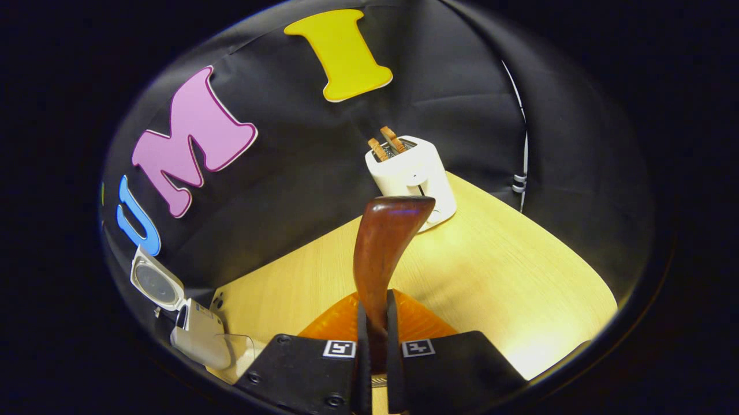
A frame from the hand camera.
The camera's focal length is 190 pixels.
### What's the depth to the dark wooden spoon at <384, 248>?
~8.7cm.

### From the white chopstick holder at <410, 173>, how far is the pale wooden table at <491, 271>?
~21.0cm.

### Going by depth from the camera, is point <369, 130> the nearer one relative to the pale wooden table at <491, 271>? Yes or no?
No.

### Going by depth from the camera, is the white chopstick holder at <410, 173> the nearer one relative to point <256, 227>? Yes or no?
Yes.

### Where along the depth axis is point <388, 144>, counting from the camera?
~37.5cm.

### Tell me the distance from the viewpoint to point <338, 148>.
~39.1cm.

